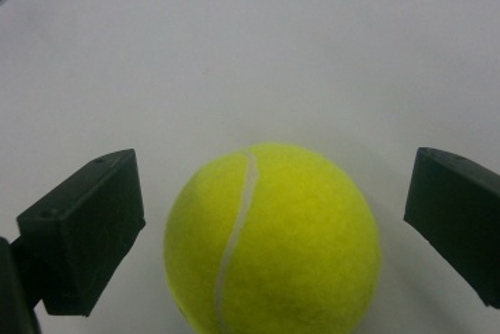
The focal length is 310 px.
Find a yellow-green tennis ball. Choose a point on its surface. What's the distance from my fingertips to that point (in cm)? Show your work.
Where the fingertips would meet: at (276, 193), depth ≈ 11.2 cm
Yellow-green tennis ball: at (271, 251), depth ≈ 7.0 cm
Ahead = object depth − fingertip depth = 7.0 − 11.2 = -4.2 cm
Right of the fingertips ≈ -0.4 cm
Down from the fingertips ≈ 1.0 cm
Straight-line distance = √(ahead² + right² + down²) = √((-4.2)² + (-0.4)² + 1.0²) = 4.3 cm
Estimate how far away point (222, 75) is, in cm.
16.6
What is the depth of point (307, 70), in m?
0.157
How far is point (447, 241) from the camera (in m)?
0.080
